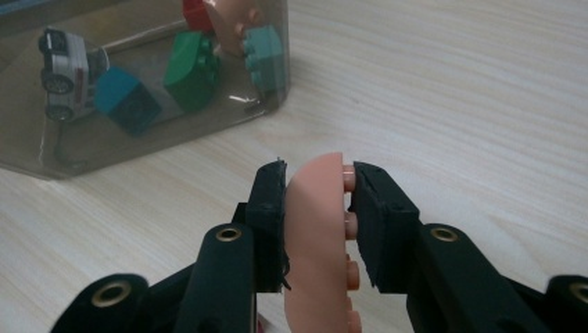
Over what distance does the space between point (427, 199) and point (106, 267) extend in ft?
0.675

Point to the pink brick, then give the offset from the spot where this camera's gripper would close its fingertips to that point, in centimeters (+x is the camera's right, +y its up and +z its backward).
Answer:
(315, 235), offset (-0.2, -1.4, 2.3)

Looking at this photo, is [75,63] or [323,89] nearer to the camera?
[75,63]

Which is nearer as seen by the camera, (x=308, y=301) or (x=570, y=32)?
(x=308, y=301)

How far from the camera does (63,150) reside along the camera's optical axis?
0.185 metres

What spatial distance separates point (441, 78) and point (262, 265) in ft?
0.673

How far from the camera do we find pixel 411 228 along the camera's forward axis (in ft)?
0.242

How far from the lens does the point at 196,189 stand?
8.05 inches

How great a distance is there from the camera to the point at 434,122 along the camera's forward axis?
206 mm

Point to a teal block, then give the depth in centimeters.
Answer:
(265, 56), 17.3 centimeters

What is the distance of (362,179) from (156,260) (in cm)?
15.3

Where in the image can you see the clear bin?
(139, 139)

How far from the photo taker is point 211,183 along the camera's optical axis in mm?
205

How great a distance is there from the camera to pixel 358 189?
9.5cm

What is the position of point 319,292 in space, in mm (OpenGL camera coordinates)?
(8, -37, -88)

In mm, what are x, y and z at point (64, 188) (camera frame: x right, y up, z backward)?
(-167, -16, -218)

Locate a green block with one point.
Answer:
(190, 74)

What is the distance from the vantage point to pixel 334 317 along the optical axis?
8.7 cm

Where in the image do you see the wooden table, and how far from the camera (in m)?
[450, 83], 0.218 m

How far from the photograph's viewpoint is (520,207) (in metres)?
0.177

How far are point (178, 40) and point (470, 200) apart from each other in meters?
0.184

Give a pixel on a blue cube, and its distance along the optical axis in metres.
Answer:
(128,97), 0.163 metres

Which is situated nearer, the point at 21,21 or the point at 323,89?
the point at 21,21
